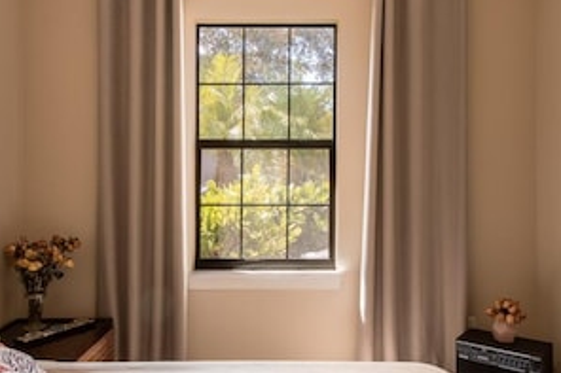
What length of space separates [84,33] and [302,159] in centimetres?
144

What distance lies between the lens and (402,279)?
3.08 metres

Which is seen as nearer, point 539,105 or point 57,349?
point 57,349

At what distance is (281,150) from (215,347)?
3.93 ft

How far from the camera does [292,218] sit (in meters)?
3.22

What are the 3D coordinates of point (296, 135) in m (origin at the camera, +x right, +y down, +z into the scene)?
(0.09, -0.30, 3.20)

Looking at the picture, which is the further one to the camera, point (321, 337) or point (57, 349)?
point (321, 337)

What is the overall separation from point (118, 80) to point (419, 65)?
65.8 inches

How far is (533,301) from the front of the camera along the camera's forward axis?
315 centimetres

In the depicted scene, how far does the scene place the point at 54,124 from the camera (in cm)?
308

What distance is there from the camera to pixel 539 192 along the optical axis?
10.2 feet

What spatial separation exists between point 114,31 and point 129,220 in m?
1.06

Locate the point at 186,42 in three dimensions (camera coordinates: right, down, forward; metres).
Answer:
(-0.54, -0.83, 3.13)

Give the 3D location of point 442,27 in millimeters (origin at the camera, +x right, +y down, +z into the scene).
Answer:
(899, -883, 3057)

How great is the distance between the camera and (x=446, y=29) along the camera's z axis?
3.05 metres

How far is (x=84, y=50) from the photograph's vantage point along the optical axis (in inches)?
121

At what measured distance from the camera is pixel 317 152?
3.21 metres

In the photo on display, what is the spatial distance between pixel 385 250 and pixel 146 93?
1587 mm

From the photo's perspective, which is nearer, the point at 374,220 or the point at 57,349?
the point at 57,349

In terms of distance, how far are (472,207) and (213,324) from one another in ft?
5.34

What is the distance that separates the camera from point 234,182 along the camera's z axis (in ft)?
10.6
